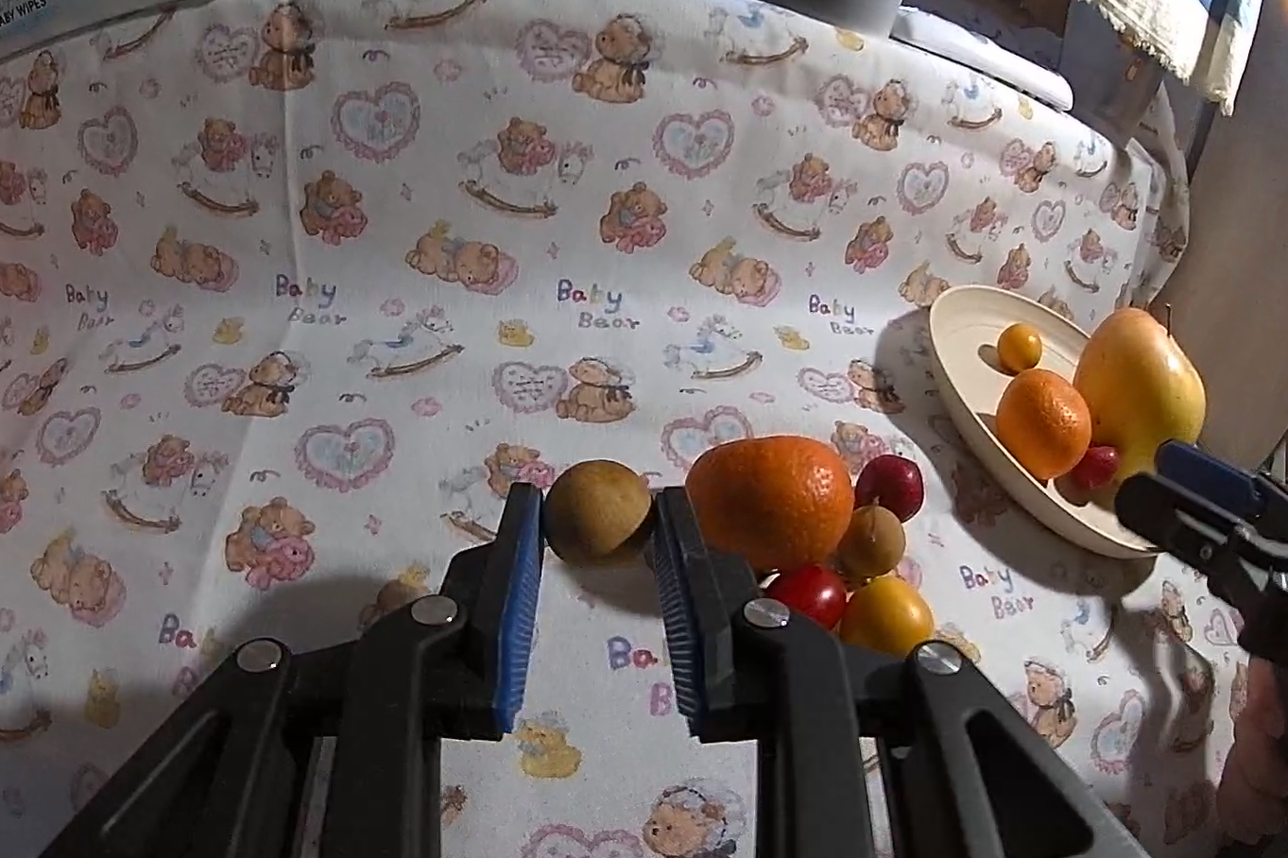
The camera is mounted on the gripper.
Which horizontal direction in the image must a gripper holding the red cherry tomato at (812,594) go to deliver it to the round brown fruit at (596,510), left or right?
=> Left.
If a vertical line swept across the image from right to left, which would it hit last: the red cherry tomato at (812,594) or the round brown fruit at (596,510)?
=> The round brown fruit.
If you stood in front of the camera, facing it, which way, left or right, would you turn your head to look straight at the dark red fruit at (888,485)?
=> Left.
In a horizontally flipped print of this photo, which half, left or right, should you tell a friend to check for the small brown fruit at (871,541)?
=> Left.
